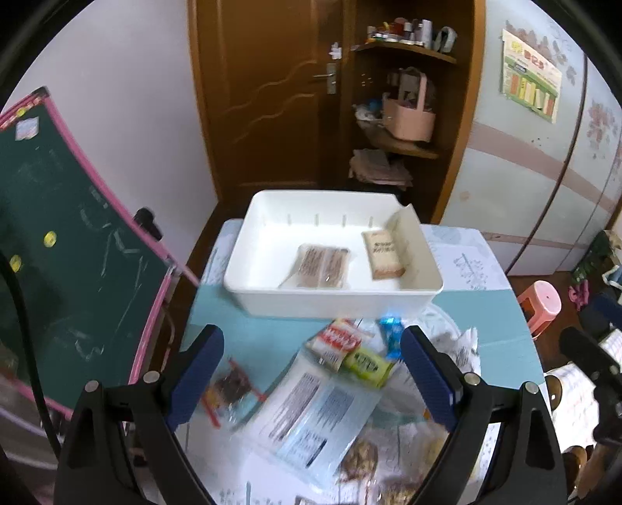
Query: Measure the green packet @ (367,365) to the spot at (155,348), straight line. Round it.
Result: 1.09 m
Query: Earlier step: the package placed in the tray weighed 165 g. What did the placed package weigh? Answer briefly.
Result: 165 g
Query: Identify the one closer to the camera: the blue-wrapped candy @ (391,334) or the tan packet @ (385,255).
Result: the blue-wrapped candy
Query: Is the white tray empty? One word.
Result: No
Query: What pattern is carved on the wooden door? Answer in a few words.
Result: Wavy curved lines
Query: What's the distance between the tan packet @ (385,255) and the blue-wrapped candy @ (391,334)? Round it.
Result: 0.17 m
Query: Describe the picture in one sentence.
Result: A gripper's two dark jaws face a table with a white tray holding two packets and a pile of assorted packages in front of it, with a wooden door and shelves behind.
